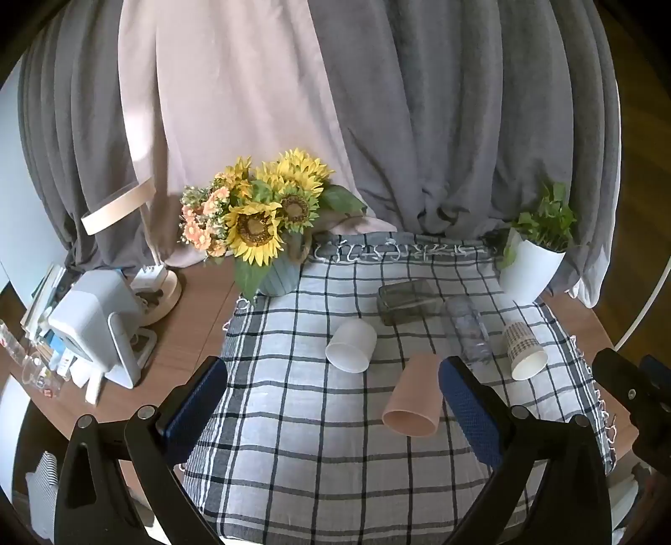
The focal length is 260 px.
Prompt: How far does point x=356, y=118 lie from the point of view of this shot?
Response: 17.4 inches

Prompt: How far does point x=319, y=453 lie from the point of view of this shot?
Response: 11.5 inches

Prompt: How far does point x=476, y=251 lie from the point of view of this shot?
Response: 23.2 inches

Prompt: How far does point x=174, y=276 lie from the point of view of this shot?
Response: 21.9 inches

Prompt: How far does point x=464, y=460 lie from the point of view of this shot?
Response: 10.2 inches

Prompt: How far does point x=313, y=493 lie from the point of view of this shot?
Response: 9.7 inches

